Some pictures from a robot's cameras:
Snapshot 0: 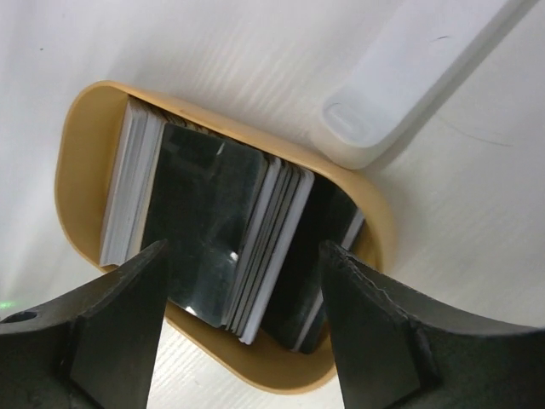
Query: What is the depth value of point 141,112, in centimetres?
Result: 17.3
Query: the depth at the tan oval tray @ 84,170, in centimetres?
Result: 22.0
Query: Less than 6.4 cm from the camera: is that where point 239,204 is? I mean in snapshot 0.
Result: nope
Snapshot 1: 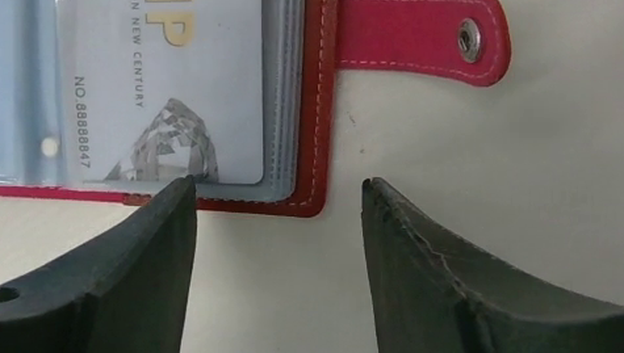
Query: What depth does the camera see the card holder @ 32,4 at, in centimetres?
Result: 14.5
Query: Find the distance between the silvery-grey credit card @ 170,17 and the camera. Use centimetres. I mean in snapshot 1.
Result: 14.2
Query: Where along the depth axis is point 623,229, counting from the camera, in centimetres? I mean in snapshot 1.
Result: 16.5
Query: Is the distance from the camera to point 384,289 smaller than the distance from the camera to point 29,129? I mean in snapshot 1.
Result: yep
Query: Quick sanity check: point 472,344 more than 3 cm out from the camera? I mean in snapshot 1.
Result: yep
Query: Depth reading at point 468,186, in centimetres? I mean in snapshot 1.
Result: 16.3
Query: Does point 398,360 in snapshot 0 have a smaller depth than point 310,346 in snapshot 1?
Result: yep
